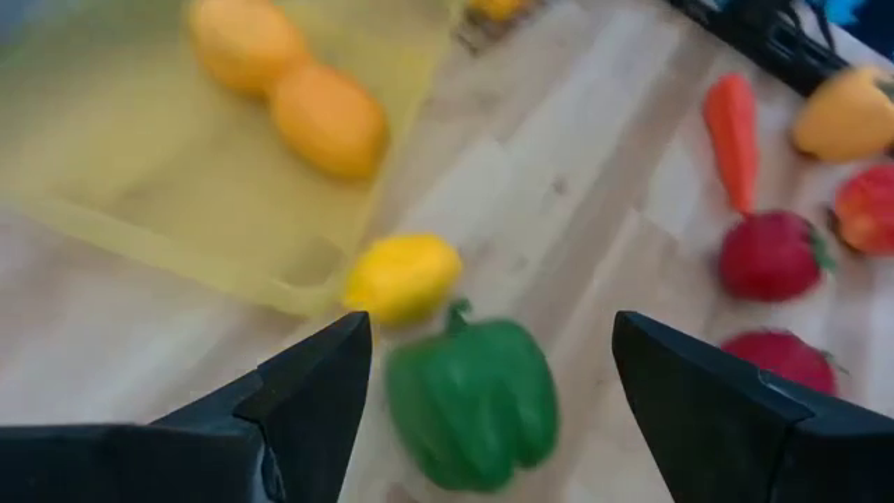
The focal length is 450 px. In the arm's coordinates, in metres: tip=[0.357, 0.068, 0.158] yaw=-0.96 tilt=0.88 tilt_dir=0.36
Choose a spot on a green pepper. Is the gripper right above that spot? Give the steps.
Green pepper: pixel (470, 386)
Going straight down, the gripper lands at: (402, 414)
Error right in the picture ~ 0.024 m
Error up in the picture ~ 0.008 m
Picture right, in the arm's axes = (cos(yaw), sin(yaw)) = (cos(-0.96), sin(-0.96)) = (0.574, -0.819)
Picture up, in the arm's axes = (-sin(yaw), cos(yaw)) = (0.819, 0.574)
Move = error right * picture right + error up * picture up = 0.024 * (0.574, -0.819) + 0.008 * (0.819, 0.574) = (0.020, -0.015) m
Target = tip + move = (0.357, 0.068) + (0.020, -0.015) = (0.377, 0.053) m
Distance to move = sqrt(0.020**2 + (-0.015)**2) = 0.025 m
Lined up (within 0.02 m)? 0.025 >= 0.02, so no
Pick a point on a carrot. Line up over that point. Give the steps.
Carrot: pixel (731, 97)
Going straight down, the gripper lands at: (402, 414)
Error right in the picture ~ 0.286 m
Error up in the picture ~ 0.283 m
Picture right, in the arm's axes = (cos(yaw), sin(yaw)) = (cos(-0.96), sin(-0.96)) = (0.574, -0.819)
Picture up, in the arm's axes = (-sin(yaw), cos(yaw)) = (0.819, 0.574)
Move = error right * picture right + error up * picture up = 0.286 * (0.574, -0.819) + 0.283 * (0.819, 0.574) = (0.396, -0.072) m
Target = tip + move = (0.357, 0.068) + (0.396, -0.072) = (0.753, -0.004) m
Distance to move = sqrt(0.396**2 + (-0.072)**2) = 0.402 m
Lined up already (within 0.02 m)? 0.402 >= 0.02, so no
